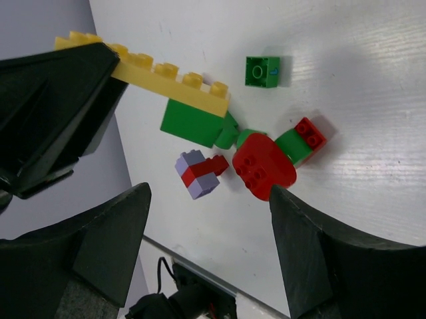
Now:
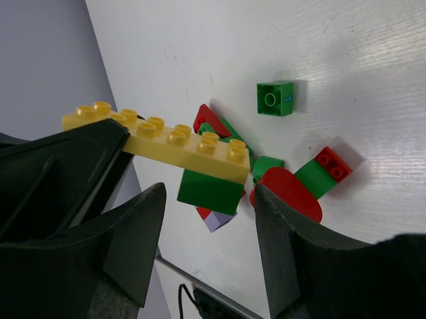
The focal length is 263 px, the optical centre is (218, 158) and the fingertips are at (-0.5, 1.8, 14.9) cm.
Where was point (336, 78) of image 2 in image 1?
[319, 54]
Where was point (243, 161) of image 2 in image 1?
[225, 96]
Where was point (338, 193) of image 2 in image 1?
[313, 162]
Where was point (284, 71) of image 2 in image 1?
[272, 47]
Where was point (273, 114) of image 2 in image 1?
[259, 86]
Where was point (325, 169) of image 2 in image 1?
[302, 137]
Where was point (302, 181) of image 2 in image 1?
[281, 147]
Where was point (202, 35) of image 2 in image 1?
[198, 10]
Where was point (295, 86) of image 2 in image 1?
[281, 61]
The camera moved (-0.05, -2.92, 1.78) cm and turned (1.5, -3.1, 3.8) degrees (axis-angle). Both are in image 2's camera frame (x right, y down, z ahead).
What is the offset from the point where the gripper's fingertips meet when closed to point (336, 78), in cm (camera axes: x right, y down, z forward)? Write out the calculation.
Match in image 1: (319, 54)
Lens distortion: small
With the camera's turn undone = (319, 54) rotated by (-1.5, 3.1, -3.8) degrees = (327, 53)
Disparity in y = 53 - 78 = -25 px
Pixels from centre = 53 - 158 = -105 px
Depth = (focal length * move down - pixels from centre * move ahead) / disparity = (263 * (-2.92) - (-105) * 1.78) / (-25) = (-767.96 - (-186.9)) / (-25) = -581.06 / (-25) = 23.2 cm
Right of the camera ~ 10.6 cm
Down from the camera ~ -7.2 cm
From the fingertips = (right, down, depth) - fingertips = (10.6, -7.2, 23.2) - (-0.5, 1.8, 14.9) = (11.1, -9.0, 8.3) cm
Between the fingers? no
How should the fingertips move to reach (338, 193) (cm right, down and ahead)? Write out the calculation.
Match in image 1: (313, 162)
Lens distortion: small
With the camera's turn undone = (313, 162) rotated by (-1.5, 3.1, -3.8) degrees = (330, 162)
Disparity in y = 162 - 193 = -31 px
Pixels from centre = 162 - 158 = 4 px
Depth = (focal length * move down - pixels from centre * move ahead) / disparity = (263 * (-2.92) - 4 * 1.78) / (-31) = (-767.96 - 7.12) / (-31) = -775.08 / (-31) = 25.0 cm
Right of the camera ~ 11.6 cm
Down from the camera ~ 3.4 cm
From the fingertips = (right, down, depth) - fingertips = (11.6, 3.4, 25.0) - (-0.5, 1.8, 14.9) = (12.1, 1.6, 10.1) cm
Between the fingers? no
